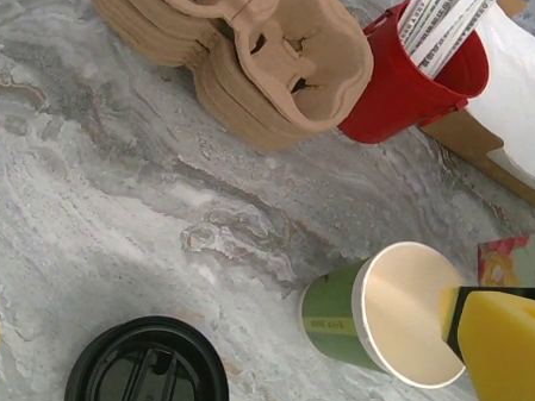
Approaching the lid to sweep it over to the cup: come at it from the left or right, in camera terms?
Left.

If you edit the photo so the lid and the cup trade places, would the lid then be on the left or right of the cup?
Right.

